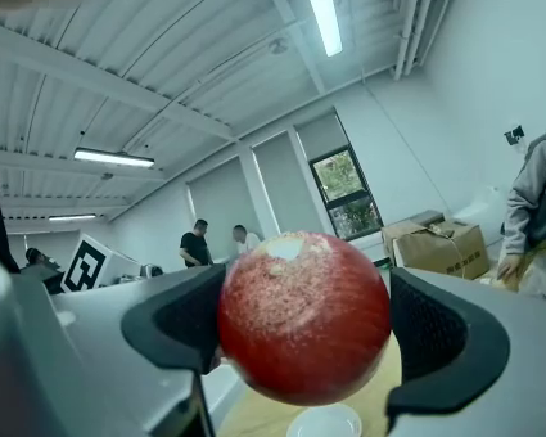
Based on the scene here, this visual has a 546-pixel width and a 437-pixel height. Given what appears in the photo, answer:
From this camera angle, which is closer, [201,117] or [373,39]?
[373,39]

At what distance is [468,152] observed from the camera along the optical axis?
1.712 meters

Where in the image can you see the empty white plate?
[323,435]

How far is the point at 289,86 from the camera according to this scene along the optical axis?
7.836ft

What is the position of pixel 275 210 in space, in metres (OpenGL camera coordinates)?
(0.041, 0.142, -3.413)

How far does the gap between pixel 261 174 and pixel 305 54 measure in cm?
215.1

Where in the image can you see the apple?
(303,316)

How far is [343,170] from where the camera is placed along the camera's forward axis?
9.441 feet

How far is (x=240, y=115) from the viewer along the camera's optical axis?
9.323ft

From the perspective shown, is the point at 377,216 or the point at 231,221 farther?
the point at 231,221

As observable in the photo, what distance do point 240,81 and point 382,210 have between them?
8.626 ft

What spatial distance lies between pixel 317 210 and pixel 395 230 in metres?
1.513

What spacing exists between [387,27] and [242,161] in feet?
10.186

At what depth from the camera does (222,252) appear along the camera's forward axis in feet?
12.814

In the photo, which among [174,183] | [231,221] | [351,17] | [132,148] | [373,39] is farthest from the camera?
[174,183]

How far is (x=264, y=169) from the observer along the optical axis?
342.0 cm

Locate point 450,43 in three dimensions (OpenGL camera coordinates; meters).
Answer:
(1.914, 1.844, -1.005)

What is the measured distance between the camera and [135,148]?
9.360ft

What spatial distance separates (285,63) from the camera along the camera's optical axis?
1903mm
